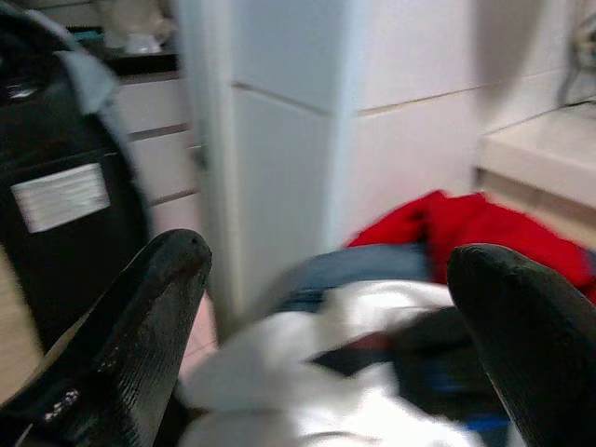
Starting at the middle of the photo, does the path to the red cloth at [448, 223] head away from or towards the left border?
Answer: away from
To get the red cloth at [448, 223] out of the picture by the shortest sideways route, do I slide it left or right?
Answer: right
